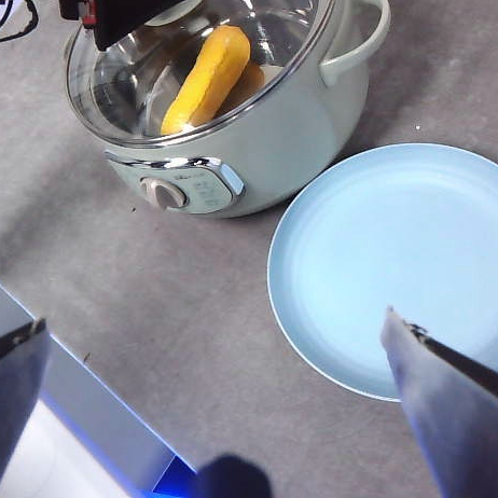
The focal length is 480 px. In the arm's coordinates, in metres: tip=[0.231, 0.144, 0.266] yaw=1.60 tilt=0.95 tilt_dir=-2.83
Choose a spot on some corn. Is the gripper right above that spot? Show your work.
Corn: pixel (208, 72)
Going straight down, the gripper lands at: (352, 448)
Gap right in the image ≈ -0.074 m
Gap up in the image ≈ 0.301 m
Image right, in the arm's axes = (cos(yaw), sin(yaw)) = (cos(1.60), sin(1.60)) = (-0.029, 1.000)
Image up, in the arm's axes = (-sin(yaw), cos(yaw)) = (-1.000, -0.029)
Move = gap right × image right + gap up × image up = -0.074 × (-0.029, 1.000) + 0.301 × (-1.000, -0.029) = (-0.299, -0.083) m
Target = tip + move = (0.231, 0.144) + (-0.299, -0.083) = (-0.068, 0.061) m
Length of the move = √((-0.299)² + (-0.083)²) = 0.310 m
Lined up (within 0.02 m)? 0.310 ≥ 0.02, so no
